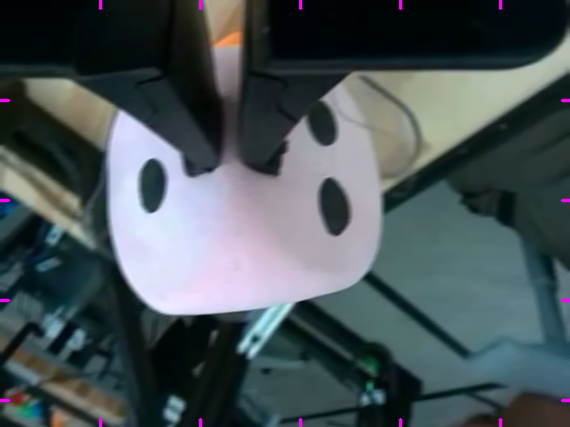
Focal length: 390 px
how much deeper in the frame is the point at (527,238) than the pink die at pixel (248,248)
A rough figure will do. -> 49 centimeters.
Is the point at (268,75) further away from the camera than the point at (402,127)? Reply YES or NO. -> NO.
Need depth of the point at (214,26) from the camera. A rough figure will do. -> 28 centimeters.
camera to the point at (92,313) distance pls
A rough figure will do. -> 222 centimeters.
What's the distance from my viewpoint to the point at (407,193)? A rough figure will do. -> 34 centimeters.
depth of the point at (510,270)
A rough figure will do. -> 149 centimeters.
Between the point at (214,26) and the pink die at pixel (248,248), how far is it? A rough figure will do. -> 24 centimeters.
